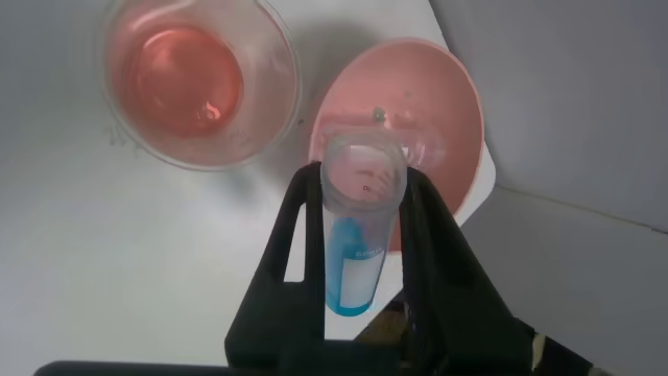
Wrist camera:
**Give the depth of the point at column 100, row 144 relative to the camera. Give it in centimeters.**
About 21.4 cm.

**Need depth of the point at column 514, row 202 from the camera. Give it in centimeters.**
42.1 cm, roughly.

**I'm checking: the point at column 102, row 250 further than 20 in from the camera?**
no

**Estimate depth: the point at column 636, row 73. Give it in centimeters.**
It's roughly 22.0 cm from the lens.

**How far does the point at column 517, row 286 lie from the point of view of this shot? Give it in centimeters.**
Somewhere near 58.0 cm.

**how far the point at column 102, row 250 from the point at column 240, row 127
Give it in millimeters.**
They're about 126 mm apart.

